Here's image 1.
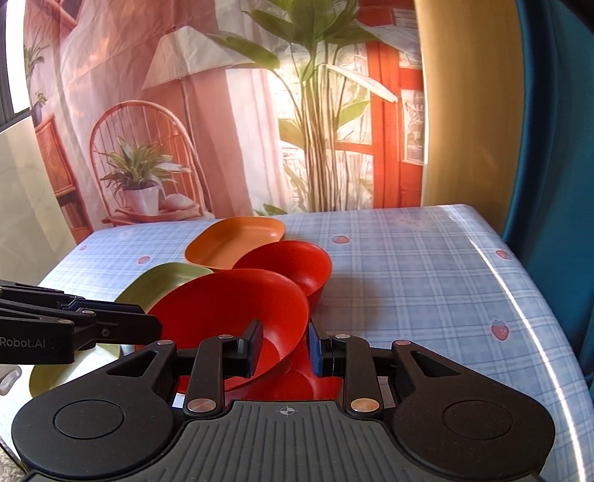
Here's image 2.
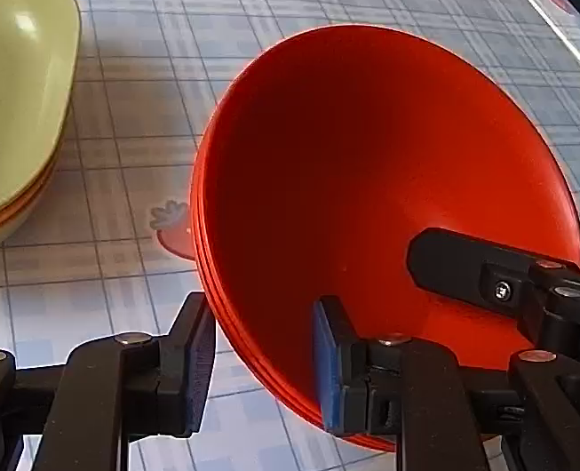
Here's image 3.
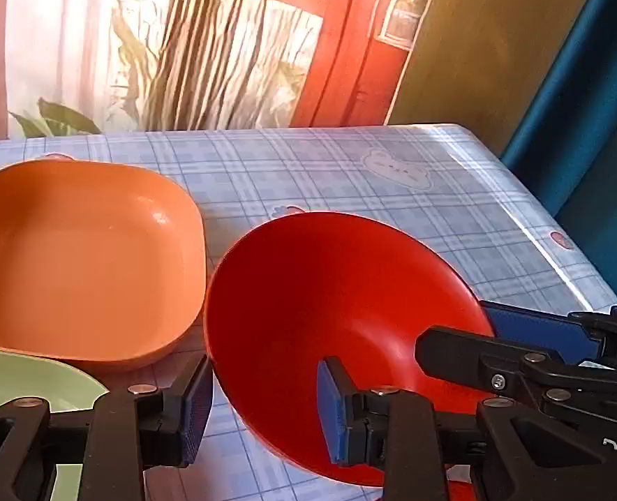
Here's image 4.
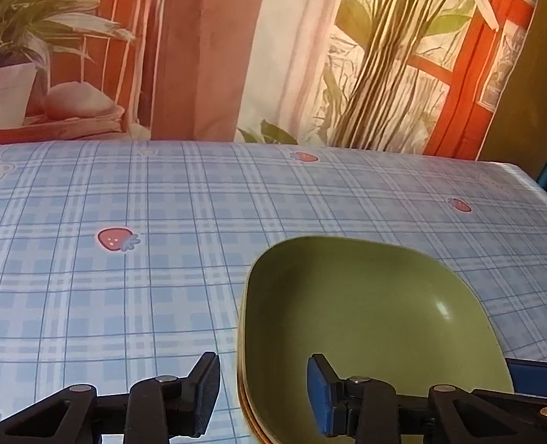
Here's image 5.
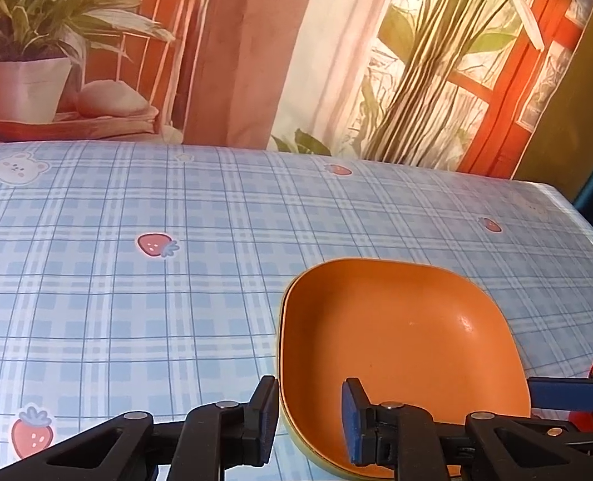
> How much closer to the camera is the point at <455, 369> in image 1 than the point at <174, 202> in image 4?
8.9 inches.
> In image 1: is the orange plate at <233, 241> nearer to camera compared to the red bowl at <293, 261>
No.
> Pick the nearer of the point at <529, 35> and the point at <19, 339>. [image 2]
The point at <19, 339>.
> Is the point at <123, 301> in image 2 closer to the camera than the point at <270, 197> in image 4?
Yes.
